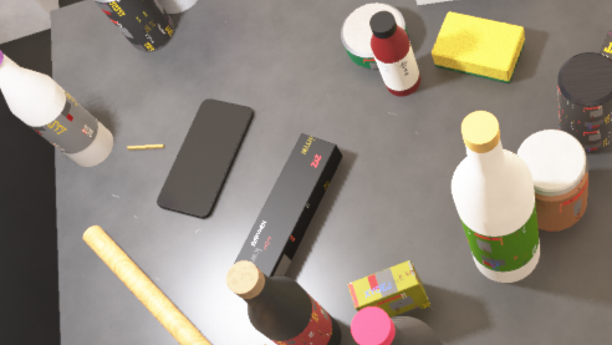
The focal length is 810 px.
Of the spot at 248,113 and the bottle at 495,203, the camera is farther from the spot at 248,113.
Of the spot at 523,270 and the spot at 111,248, the shallower in depth is the spot at 523,270.
The spot at 42,274 has a depth from the camera of 132.7 cm.
In this photo, of the spot at 310,321 and the spot at 45,216, the more distant one is the spot at 45,216.
The spot at 85,147 has a depth from the camera of 107.7 cm.
In the real scene, the bottle at 495,203 and the spot at 85,147 are separated by 58.7 cm, point to point.
